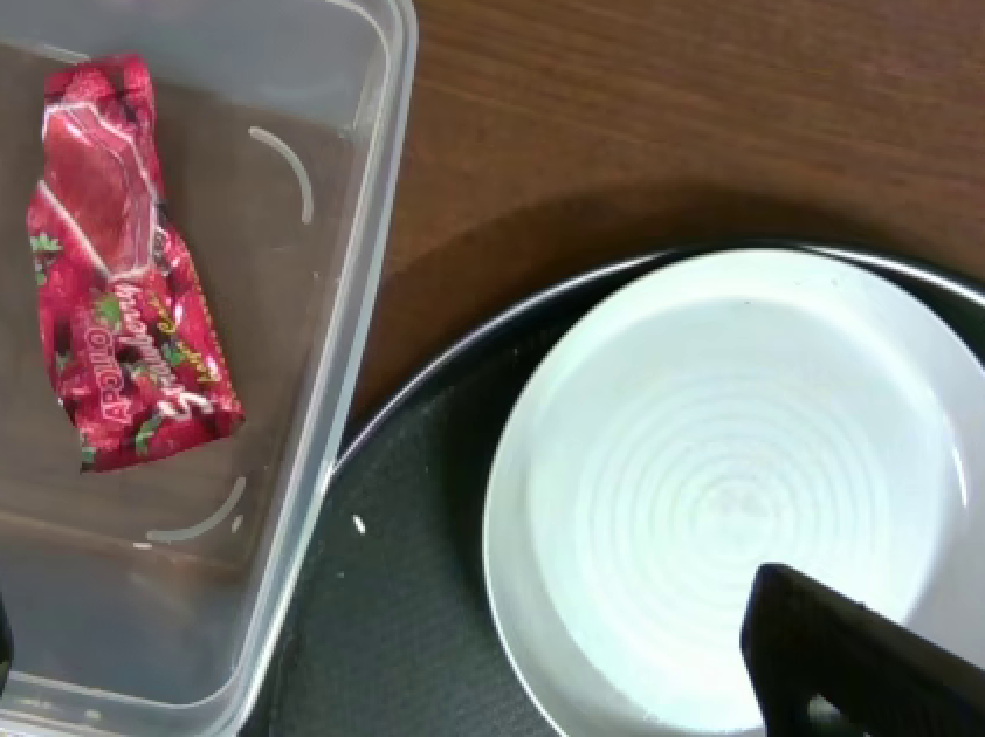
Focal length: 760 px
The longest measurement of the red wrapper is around 13.0 centimetres.
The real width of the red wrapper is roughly 4.9 centimetres.
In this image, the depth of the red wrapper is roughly 25.1 centimetres.
